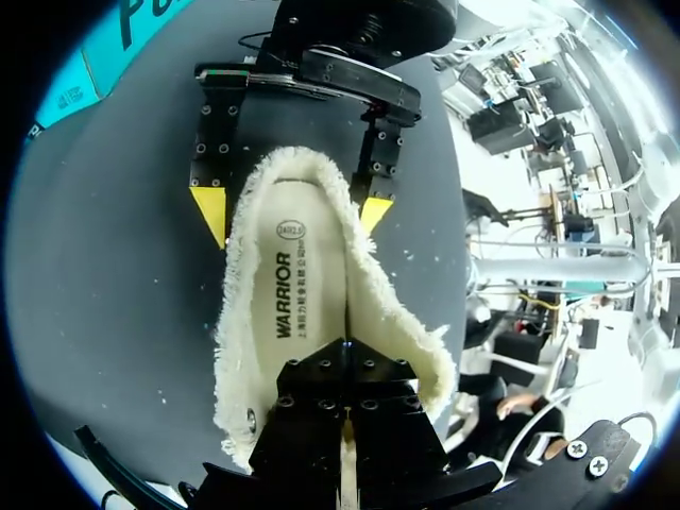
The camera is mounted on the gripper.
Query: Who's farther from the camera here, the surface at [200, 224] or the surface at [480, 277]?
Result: the surface at [480, 277]
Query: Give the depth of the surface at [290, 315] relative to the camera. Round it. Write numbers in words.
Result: five inches
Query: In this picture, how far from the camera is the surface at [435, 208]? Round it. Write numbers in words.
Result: nine inches
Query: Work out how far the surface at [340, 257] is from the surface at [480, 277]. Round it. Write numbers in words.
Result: thirty-nine inches
